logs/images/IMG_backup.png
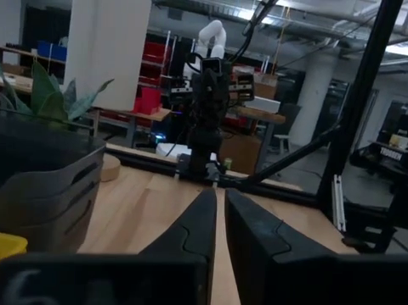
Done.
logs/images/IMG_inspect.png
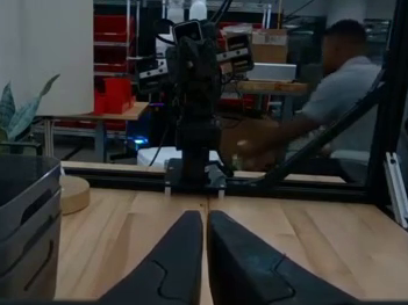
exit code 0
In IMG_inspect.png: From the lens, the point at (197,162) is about 0.769 m away.
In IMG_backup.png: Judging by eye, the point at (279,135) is 3.131 m from the camera.
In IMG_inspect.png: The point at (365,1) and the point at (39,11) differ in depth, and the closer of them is the point at (39,11).
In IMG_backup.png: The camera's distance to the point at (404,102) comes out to 4.375 m.
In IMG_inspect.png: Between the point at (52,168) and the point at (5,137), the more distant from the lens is the point at (5,137).
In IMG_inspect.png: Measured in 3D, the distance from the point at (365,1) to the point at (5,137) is 4.736 m.
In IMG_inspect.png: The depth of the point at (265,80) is 2.305 m.
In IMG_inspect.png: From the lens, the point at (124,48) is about 3.601 m away.
